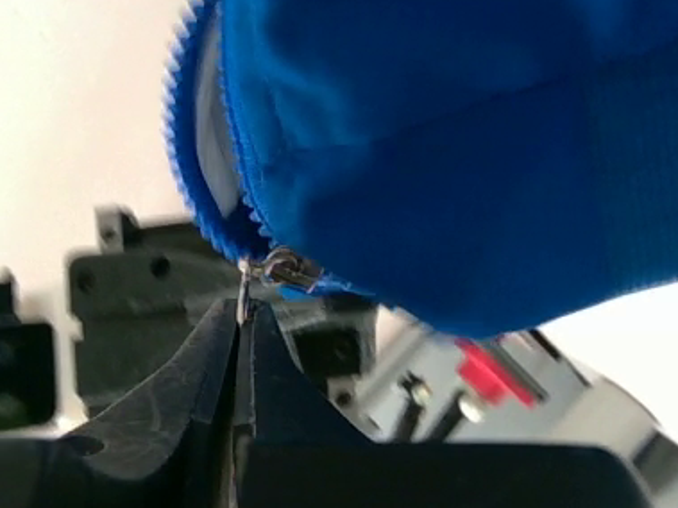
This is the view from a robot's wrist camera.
- larger camera distance point <97, 433> or point <38, 365>: point <38, 365>
- larger camera distance point <90, 385> or point <16, 203>: point <16, 203>
- larger camera distance point <503, 95> or point <104, 219>: point <104, 219>
- measured distance point <97, 433> to point <104, 219>: 17.7 centimetres
- point <127, 226> camera depth: 24.2 centimetres
